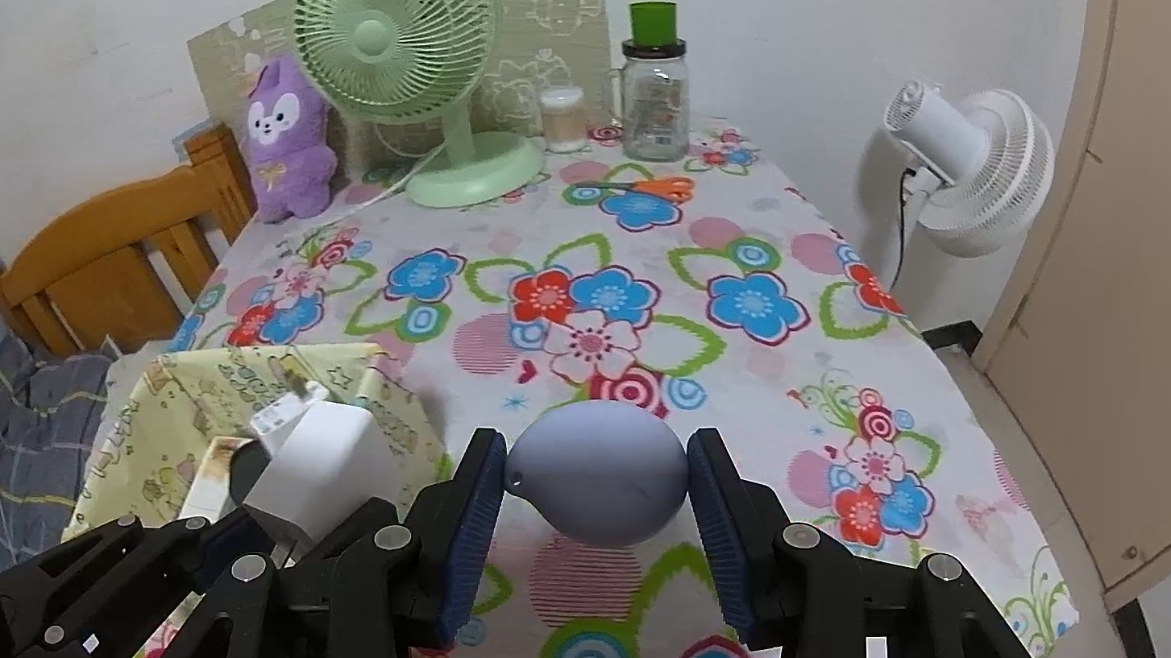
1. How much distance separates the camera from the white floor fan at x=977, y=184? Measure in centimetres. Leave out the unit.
54.6
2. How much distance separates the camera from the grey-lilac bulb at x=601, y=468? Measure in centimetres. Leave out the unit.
11.4
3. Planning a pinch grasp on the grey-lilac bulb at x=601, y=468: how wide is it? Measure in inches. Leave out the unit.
1.6
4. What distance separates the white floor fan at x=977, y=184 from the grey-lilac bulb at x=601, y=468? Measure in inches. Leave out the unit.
29.1
